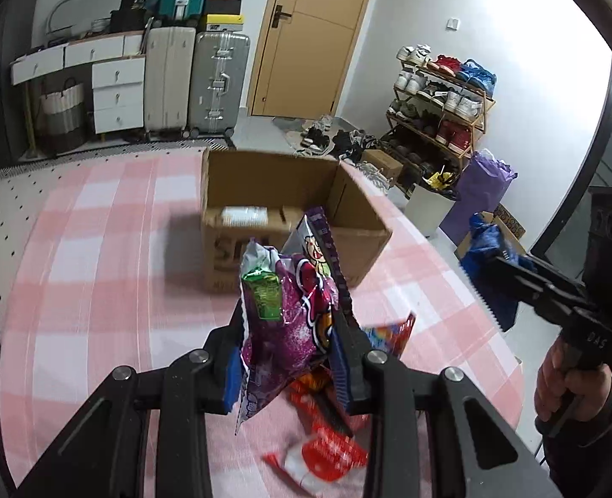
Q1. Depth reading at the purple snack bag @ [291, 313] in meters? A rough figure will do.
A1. Roughly 0.11 m.

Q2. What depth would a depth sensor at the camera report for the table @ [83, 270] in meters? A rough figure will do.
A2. 0.28 m.

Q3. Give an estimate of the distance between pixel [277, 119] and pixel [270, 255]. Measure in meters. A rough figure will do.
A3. Somewhere around 3.08 m.

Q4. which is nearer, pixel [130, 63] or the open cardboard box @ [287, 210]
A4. The open cardboard box @ [287, 210] is closer.

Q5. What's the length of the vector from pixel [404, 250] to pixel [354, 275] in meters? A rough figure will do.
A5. About 0.20 m apart.

